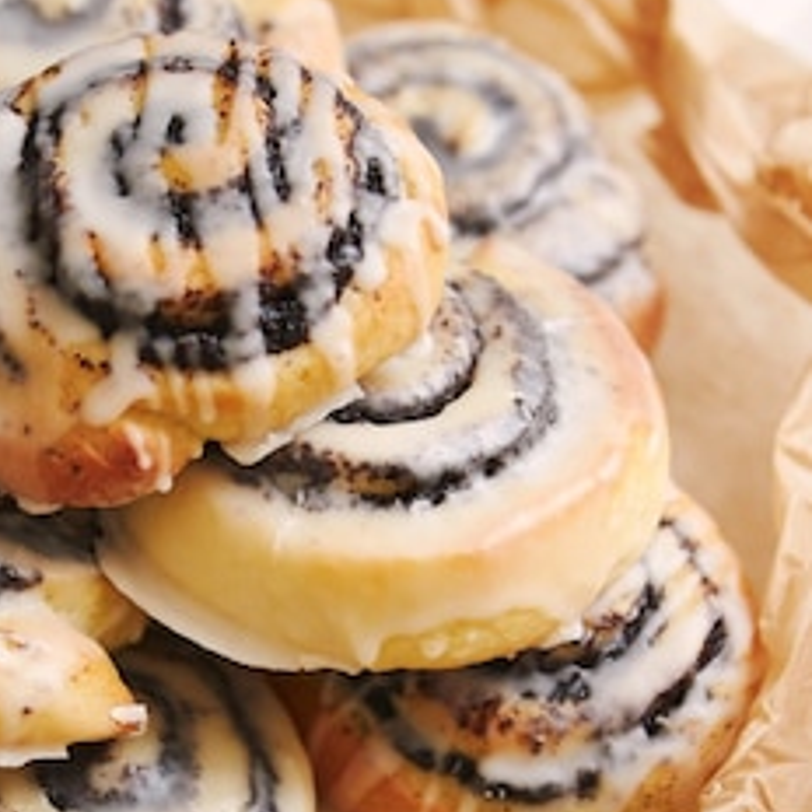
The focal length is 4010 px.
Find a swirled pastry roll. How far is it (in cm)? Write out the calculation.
Pixel: (425, 495)
Opposite edges: (159, 621), (649, 383)
Span in the image = sqrt((649 - 159)**2 + (621 - 383)**2) = 545 px
Actual span ~ 9.7 cm
Distance from the camera = focal length * actual span / span in the image = 4010 * 9.7 / 545 = 71.4 cm
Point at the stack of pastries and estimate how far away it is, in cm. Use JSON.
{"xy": [134, 470], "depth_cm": 70.1}
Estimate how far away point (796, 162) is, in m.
0.812
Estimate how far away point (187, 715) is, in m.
0.743
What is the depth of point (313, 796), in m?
0.754
